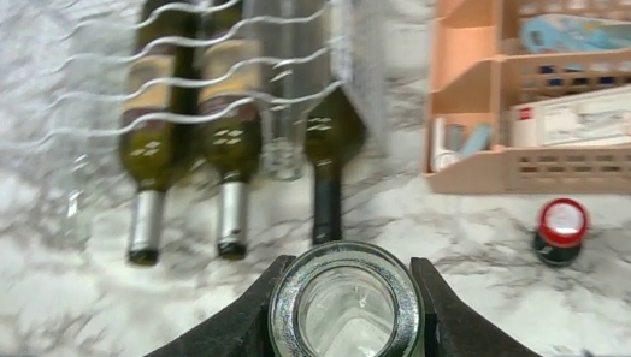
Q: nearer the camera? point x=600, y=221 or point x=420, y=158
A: point x=600, y=221
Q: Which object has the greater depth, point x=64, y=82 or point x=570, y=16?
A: point x=64, y=82
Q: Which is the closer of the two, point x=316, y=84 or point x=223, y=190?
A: point x=316, y=84
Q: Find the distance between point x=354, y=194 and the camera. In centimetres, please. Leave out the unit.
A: 50.5
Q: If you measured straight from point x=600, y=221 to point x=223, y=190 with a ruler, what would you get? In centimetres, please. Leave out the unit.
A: 33.4
